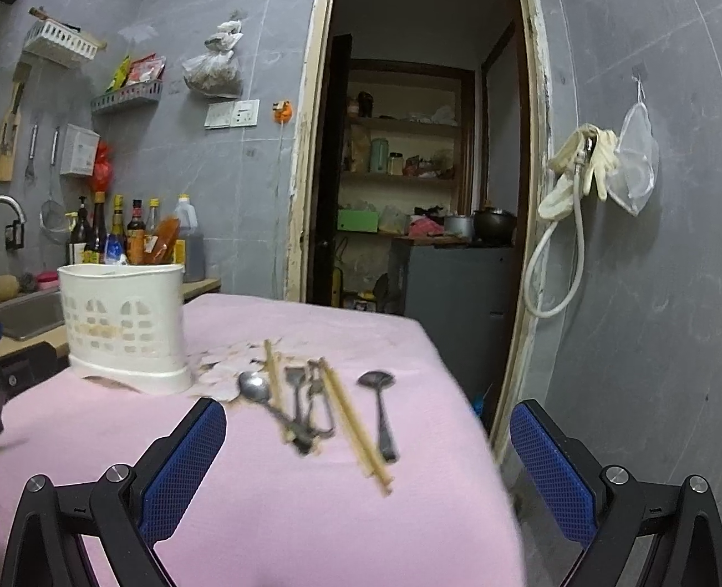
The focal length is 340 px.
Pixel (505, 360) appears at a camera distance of 42 in.
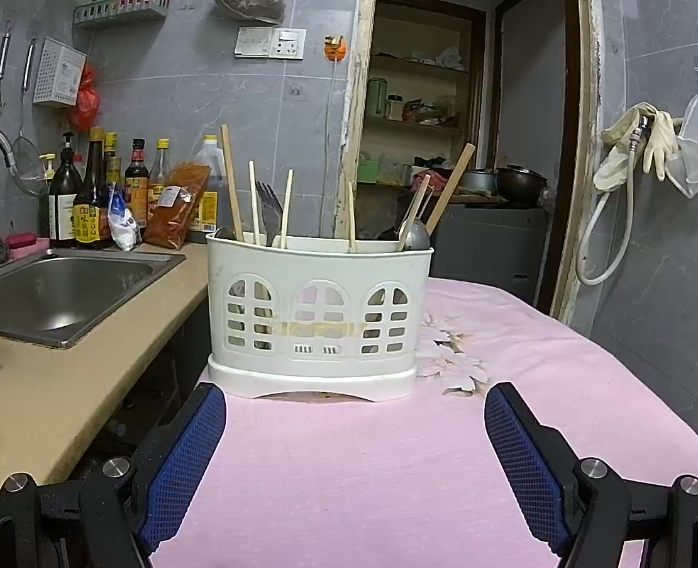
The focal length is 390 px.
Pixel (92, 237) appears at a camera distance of 27 in.
